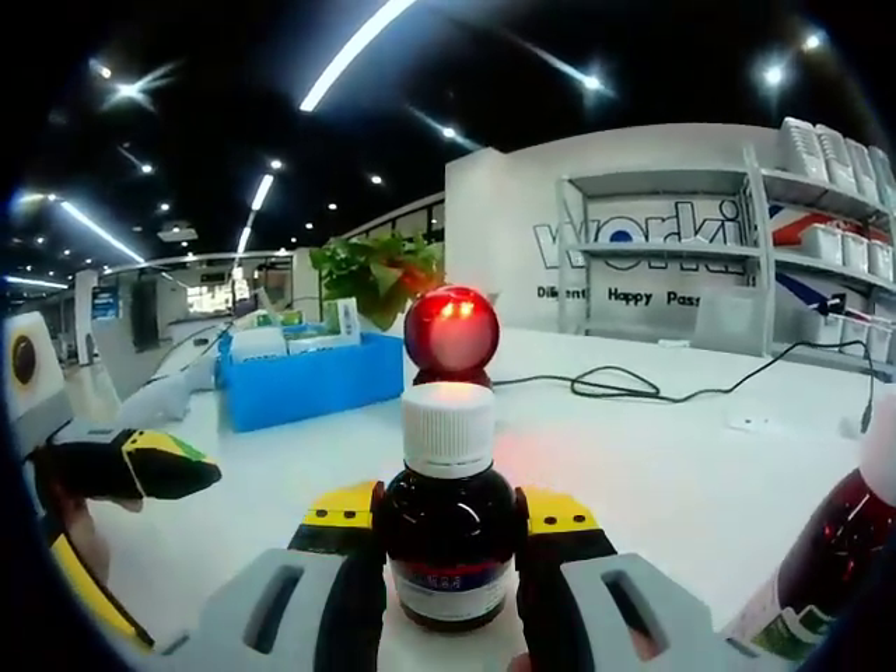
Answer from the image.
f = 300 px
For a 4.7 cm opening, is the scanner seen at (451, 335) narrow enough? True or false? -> False
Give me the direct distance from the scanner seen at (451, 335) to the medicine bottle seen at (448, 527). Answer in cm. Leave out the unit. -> 19.9
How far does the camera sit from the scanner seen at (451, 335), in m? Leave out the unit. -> 0.263
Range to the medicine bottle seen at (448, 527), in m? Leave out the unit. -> 0.074
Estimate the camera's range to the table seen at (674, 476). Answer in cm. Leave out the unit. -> 16.6
